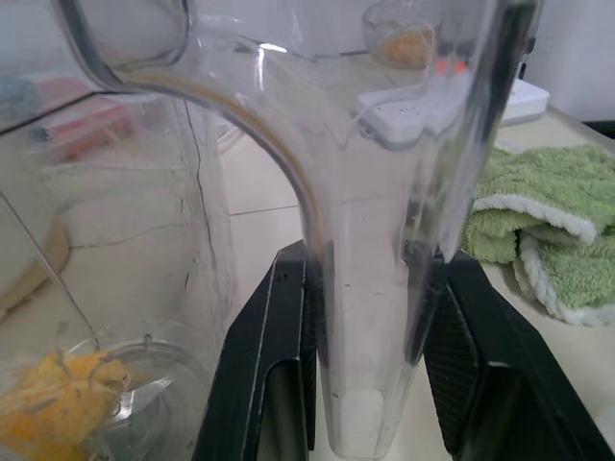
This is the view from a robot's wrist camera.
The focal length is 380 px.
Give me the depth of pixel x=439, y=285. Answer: Estimated at 69mm.
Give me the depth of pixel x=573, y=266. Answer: Estimated at 214mm.
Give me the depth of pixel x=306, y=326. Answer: Estimated at 64mm.
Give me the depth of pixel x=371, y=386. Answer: Estimated at 83mm.
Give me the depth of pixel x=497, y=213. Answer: Estimated at 219mm.
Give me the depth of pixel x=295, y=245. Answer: Estimated at 80mm.
